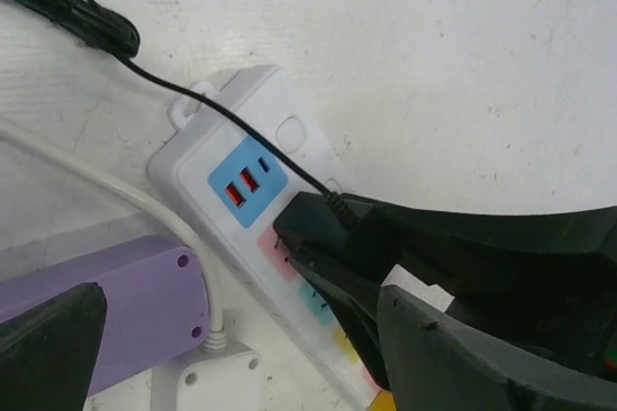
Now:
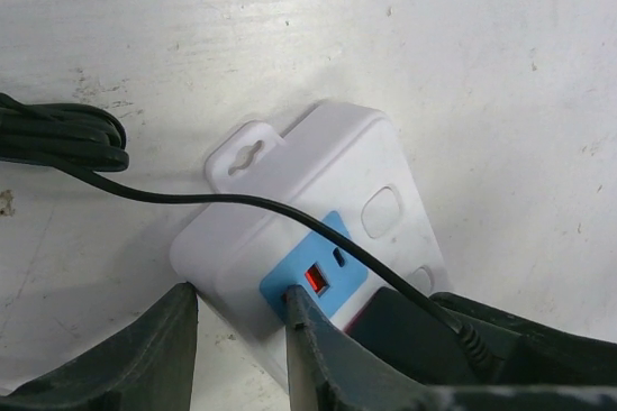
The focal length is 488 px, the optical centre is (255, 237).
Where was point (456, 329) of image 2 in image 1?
moved
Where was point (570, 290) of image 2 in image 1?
hidden
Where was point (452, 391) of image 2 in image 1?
on the gripper
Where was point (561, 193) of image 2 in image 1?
[476, 142]
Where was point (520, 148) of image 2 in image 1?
[437, 95]
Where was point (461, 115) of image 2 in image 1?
[389, 57]
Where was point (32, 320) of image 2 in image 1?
[101, 127]
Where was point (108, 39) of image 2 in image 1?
out of view
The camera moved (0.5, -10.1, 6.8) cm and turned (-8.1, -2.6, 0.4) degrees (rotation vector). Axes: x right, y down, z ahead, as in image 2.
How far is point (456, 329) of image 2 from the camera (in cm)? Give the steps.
Same point in image 1: it moved, so can't triangulate
Depth ≈ 14.6 cm
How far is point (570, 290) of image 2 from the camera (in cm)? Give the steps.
Same point in image 1: hidden, so can't triangulate
Depth ≈ 34.1 cm
